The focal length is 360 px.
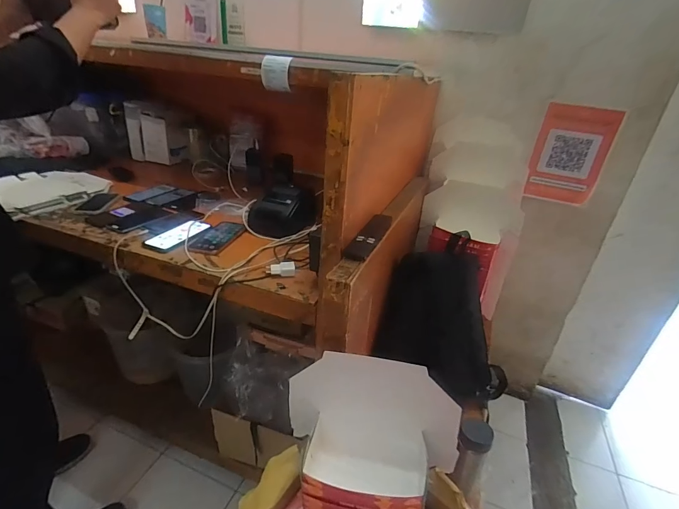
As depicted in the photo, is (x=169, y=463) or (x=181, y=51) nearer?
(x=181, y=51)

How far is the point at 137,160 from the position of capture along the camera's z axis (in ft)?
4.895

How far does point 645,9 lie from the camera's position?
91.7 cm

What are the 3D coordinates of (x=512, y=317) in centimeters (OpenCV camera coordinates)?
(67.5, 24.5, 140.7)

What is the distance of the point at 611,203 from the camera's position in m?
1.150

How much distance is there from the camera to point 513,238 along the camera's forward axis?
103.3 centimetres

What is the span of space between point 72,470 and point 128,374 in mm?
301

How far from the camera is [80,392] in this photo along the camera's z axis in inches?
54.18

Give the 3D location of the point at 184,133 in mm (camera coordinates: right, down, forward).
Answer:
(-661, -516, 1534)

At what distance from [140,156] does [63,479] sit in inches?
45.20

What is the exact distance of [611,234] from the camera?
1.432 metres

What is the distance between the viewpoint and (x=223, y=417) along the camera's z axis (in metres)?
0.998

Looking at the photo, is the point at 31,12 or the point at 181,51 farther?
the point at 181,51

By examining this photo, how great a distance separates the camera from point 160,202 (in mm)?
1113

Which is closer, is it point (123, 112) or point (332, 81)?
point (332, 81)

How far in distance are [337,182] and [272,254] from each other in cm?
33.9

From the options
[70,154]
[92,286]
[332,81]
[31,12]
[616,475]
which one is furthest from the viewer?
[92,286]

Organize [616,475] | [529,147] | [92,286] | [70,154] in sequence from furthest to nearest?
[92,286] > [70,154] > [616,475] > [529,147]

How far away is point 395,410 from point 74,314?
1.478 metres

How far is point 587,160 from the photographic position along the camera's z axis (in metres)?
1.121

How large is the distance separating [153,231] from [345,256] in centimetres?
57.4

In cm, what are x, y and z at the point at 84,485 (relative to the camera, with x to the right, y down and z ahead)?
(-76.7, 69.5, 108.6)

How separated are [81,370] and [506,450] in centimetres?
165.8
